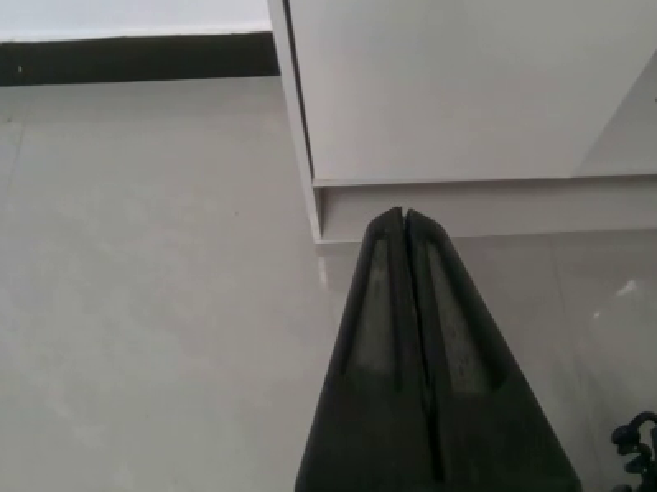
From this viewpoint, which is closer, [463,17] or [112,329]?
[463,17]

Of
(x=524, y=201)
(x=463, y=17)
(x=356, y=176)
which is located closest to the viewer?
(x=463, y=17)

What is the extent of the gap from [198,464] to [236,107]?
0.412m

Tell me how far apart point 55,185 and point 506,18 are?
532mm

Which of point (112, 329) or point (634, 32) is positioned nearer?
point (634, 32)

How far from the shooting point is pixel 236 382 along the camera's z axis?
1.758 feet

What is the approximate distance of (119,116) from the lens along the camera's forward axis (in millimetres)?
677

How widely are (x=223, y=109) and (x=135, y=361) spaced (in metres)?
0.318

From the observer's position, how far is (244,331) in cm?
55.8

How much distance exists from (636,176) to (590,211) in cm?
7.2

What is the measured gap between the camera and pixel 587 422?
0.508 meters

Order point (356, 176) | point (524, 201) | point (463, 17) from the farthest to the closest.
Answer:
point (524, 201), point (356, 176), point (463, 17)

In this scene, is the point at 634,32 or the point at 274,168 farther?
the point at 274,168

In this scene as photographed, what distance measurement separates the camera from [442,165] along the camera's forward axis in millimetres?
453

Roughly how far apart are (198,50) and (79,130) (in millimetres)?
174

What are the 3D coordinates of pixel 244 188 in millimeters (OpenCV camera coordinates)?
(-96, -66, 629)

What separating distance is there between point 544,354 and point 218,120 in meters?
0.461

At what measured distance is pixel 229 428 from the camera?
51.8 centimetres

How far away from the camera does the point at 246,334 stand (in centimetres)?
55.6

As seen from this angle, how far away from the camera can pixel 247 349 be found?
21.62 inches

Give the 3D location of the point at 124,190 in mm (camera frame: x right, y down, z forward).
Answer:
(-233, -64, 633)

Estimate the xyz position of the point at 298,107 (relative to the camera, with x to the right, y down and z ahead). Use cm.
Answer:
(-2.1, -9.9, 39.0)

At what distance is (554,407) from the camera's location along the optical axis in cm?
51.5
